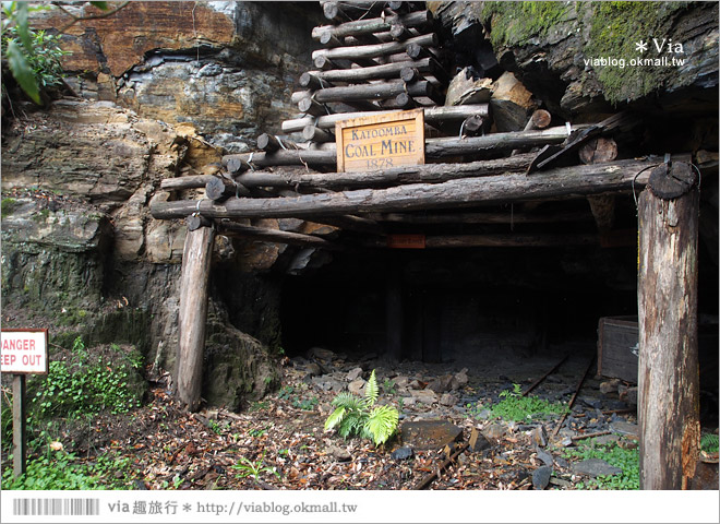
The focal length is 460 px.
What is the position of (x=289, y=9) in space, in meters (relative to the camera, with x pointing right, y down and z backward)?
(-1.56, -5.62, -10.26)

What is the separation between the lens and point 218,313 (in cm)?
786

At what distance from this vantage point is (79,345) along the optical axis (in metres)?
6.03

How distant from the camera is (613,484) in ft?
15.5

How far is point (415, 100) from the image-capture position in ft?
22.0

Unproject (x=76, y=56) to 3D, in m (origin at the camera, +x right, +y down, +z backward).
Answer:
(-5.25, -3.82, -8.56)

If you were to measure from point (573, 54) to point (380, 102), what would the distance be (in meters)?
3.24

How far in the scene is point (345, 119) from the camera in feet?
20.6

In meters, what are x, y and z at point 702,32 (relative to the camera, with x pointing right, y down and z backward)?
(2.76, -1.85, -3.72)

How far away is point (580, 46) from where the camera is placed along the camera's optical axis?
456cm

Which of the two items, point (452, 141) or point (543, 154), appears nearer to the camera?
point (543, 154)

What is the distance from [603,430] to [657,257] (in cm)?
351

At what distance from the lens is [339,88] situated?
6969 mm

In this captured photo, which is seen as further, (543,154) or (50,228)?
(50,228)

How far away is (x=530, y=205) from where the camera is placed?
23.6 ft

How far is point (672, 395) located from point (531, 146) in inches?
116

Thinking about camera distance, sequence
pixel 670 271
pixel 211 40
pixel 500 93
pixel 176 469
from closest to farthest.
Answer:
pixel 670 271
pixel 176 469
pixel 500 93
pixel 211 40

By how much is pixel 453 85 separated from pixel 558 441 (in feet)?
17.1

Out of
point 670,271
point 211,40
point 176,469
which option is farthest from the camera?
point 211,40

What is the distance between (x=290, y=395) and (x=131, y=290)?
3.01 metres

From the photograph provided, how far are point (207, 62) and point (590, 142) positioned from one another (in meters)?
7.89

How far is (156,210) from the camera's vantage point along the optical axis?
273 inches

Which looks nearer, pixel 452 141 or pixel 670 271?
pixel 670 271
